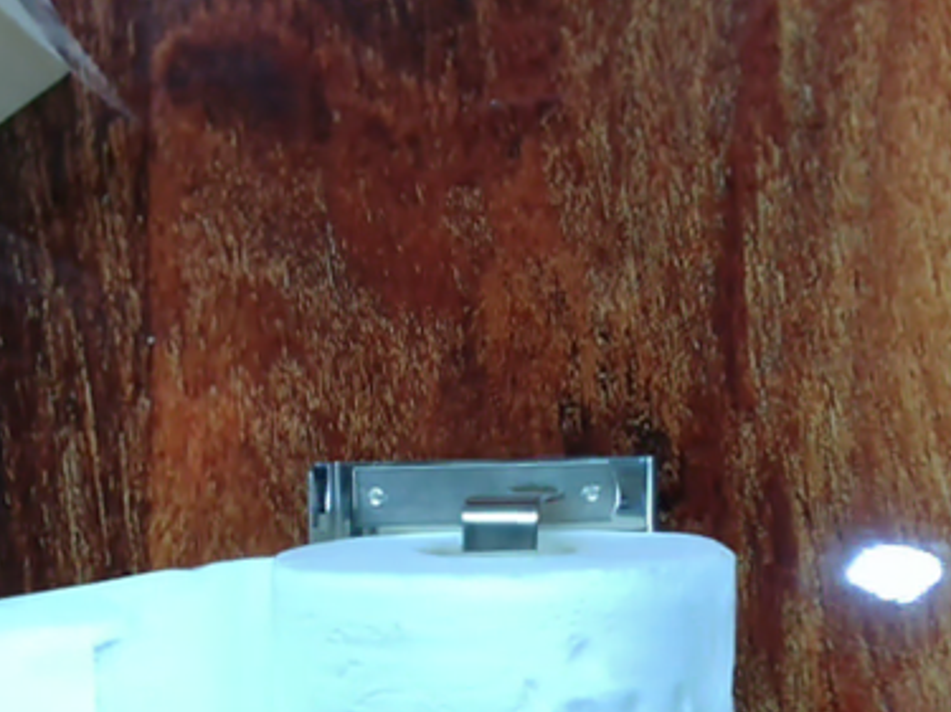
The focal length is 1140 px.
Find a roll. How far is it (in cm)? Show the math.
Position in the image: (483, 670)
Opposite edges: (278, 666), (734, 658)
Span in pixels = √((734 − 278)² + (666 − 658)²) = 456 px
Actual span ≈ 9.5 cm
Depth = focal length × actual span / span in pixels = 1140 × 9.5 / 456 = 23.8 cm
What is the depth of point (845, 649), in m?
0.347
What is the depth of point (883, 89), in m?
0.348
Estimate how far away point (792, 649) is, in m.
0.348
